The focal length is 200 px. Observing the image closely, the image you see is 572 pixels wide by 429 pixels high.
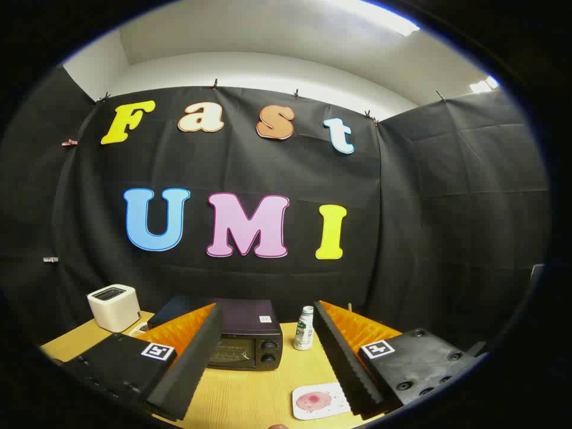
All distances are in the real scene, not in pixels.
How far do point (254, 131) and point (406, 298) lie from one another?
51.99 inches

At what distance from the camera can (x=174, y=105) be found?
800mm

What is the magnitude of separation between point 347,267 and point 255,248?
49.9cm

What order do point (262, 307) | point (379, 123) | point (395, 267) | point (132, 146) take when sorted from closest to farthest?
1. point (262, 307)
2. point (132, 146)
3. point (395, 267)
4. point (379, 123)

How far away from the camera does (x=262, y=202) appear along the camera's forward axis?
0.87m

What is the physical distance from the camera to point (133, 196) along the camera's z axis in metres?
0.69

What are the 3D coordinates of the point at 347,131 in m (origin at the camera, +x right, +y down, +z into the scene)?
(0.400, -0.602, 1.101)

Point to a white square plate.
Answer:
(319, 400)

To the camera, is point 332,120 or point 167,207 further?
point 332,120

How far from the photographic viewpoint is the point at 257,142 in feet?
2.99

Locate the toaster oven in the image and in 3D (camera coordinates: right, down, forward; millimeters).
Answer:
[245,336], at (-84, 308, 343)

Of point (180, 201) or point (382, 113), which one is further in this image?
point (382, 113)

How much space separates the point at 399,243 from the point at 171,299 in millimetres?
1120

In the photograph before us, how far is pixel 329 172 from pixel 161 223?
873mm

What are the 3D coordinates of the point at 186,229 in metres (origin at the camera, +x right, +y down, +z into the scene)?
(-0.420, 0.068, 0.753)

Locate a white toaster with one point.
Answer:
[114, 307]

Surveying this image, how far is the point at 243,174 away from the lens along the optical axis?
0.86 m

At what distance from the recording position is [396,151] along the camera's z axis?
3.557 feet

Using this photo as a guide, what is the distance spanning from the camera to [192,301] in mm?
488

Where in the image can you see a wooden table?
(242,399)

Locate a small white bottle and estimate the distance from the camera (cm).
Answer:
(304, 327), 49.6 cm

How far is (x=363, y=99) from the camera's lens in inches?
50.51
